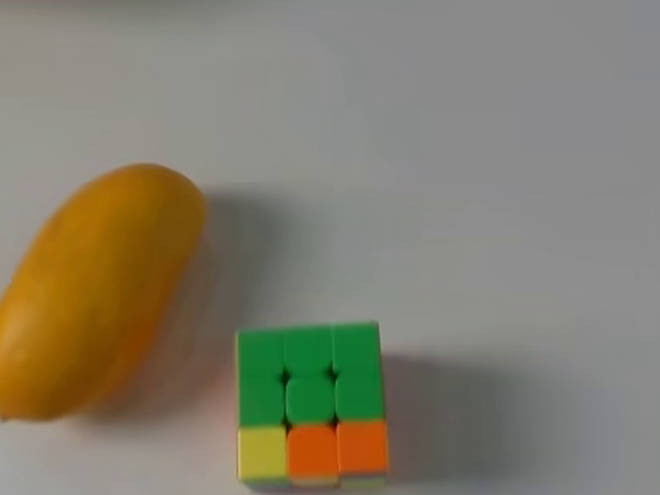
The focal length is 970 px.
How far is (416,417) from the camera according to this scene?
1.446 ft

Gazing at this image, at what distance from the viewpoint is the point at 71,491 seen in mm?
428

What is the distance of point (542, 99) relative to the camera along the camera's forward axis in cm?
48.9

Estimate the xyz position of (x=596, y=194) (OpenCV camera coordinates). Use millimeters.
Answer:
(129, -26, 476)

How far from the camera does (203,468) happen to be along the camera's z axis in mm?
432

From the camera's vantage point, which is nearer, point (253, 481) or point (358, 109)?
point (253, 481)

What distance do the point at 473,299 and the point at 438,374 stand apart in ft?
0.131

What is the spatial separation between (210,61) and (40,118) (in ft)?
0.288

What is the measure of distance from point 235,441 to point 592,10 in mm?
281

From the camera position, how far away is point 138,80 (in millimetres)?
486

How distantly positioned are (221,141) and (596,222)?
0.611 feet

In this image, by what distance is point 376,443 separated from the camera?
1.183 ft

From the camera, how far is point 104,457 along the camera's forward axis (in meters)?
0.432

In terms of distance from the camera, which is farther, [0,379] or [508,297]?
[508,297]

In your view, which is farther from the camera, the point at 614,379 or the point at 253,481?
the point at 614,379

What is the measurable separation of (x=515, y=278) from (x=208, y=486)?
0.562 ft

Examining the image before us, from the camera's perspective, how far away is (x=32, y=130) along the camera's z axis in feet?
1.566

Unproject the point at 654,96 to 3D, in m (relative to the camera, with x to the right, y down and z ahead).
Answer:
(0.162, -0.075, 0.491)

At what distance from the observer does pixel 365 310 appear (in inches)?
17.95

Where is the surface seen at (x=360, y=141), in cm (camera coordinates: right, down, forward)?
(1.5, -5.2, 48.0)

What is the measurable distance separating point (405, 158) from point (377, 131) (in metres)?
0.019
